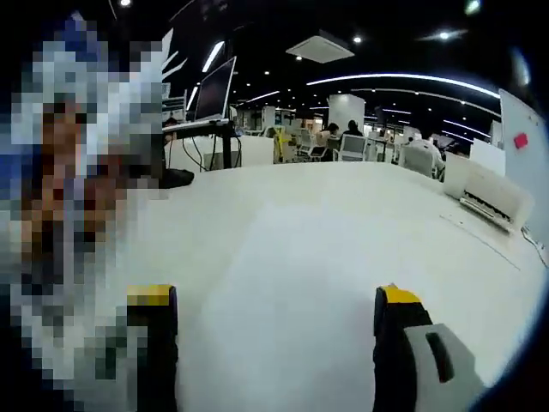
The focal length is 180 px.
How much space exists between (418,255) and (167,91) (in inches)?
199.88

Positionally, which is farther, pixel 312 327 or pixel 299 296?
pixel 299 296

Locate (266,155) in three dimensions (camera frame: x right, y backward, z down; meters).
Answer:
(-0.100, -1.929, -0.581)

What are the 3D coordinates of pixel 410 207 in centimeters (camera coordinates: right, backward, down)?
(27.6, -29.5, -0.3)

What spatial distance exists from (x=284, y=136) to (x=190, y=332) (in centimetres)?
293.3

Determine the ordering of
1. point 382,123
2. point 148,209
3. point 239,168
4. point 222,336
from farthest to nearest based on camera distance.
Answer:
point 382,123 > point 239,168 > point 148,209 > point 222,336

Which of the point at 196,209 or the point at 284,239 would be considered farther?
the point at 196,209

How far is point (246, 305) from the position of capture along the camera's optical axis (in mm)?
115

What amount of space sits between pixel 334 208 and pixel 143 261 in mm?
268

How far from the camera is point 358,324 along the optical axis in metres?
0.10

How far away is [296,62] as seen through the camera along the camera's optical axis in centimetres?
321.4

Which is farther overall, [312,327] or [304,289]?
[304,289]

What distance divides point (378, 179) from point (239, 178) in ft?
1.29

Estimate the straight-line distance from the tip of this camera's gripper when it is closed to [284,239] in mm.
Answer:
72

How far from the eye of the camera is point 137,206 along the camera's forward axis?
0.832 ft

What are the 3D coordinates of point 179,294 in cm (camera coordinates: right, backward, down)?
(-7.5, -11.6, 6.8)

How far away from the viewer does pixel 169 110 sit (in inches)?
133.95

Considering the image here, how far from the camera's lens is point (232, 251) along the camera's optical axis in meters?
0.17

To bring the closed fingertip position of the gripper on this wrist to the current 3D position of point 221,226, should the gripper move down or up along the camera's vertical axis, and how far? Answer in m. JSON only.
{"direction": "up", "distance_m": 0.034}

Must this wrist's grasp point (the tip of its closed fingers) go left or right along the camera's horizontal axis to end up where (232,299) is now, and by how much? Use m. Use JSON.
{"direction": "left", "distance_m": 0.043}

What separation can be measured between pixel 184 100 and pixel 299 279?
4894mm

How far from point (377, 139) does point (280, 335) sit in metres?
3.60

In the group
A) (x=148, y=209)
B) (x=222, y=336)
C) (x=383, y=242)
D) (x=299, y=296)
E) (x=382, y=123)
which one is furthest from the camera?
(x=382, y=123)

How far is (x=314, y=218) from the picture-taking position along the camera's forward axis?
240 millimetres

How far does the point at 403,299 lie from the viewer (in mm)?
73

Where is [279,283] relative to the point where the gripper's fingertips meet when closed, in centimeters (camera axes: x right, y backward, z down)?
(-0.8, -1.0, 0.5)

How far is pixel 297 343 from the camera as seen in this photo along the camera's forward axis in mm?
89
